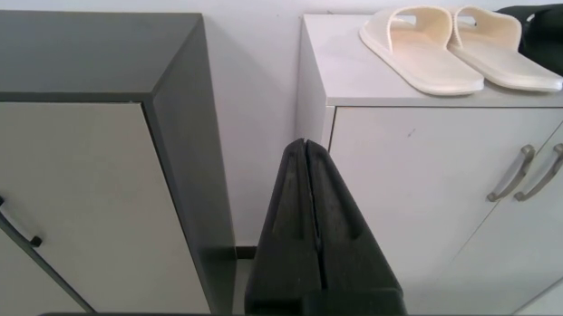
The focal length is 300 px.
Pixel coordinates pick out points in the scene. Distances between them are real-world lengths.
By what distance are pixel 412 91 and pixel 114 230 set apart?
0.477 metres

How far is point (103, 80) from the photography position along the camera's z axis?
1.139ft

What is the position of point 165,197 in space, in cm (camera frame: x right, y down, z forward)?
(-16.7, 5.7, 42.4)

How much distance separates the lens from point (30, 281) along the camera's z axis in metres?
0.541

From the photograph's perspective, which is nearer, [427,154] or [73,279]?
[427,154]

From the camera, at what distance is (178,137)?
42.4cm

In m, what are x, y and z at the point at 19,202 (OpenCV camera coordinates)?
(-0.374, 0.064, 0.415)

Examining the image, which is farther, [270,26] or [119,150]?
[270,26]

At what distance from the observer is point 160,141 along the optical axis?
36.9cm

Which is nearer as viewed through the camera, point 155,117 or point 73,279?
point 155,117

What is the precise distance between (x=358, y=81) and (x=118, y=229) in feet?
1.381

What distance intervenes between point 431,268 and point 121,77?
2.059 feet

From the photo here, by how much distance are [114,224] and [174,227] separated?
0.090 meters

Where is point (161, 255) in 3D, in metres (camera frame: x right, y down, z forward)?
(-0.210, 0.172, 0.513)

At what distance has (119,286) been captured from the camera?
571 mm

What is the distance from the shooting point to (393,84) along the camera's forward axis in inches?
14.08

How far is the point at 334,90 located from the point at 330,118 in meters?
0.032

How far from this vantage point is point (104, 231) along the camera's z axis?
46.4cm

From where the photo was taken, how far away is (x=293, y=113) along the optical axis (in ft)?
2.211

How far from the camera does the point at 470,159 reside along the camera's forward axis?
1.320 feet

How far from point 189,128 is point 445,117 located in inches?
14.73
